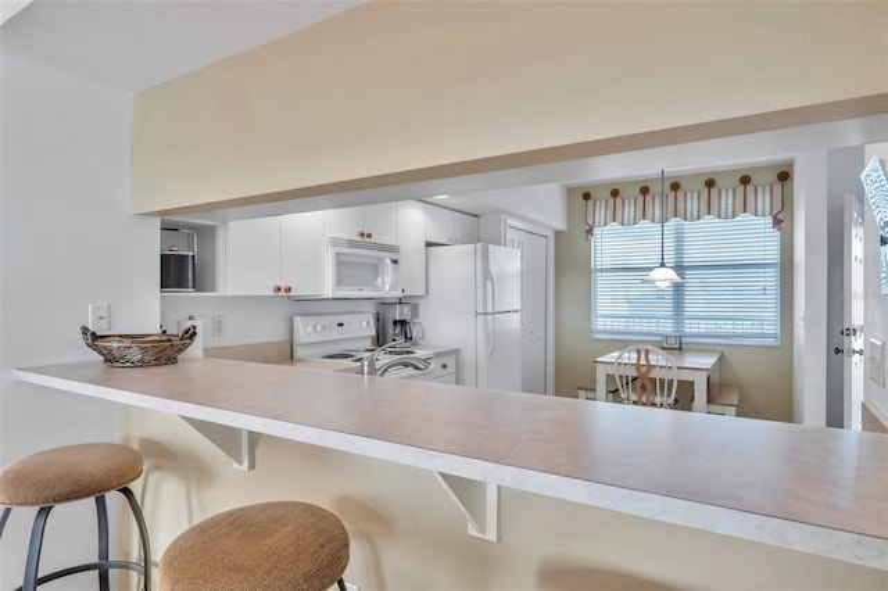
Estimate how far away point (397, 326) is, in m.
3.953
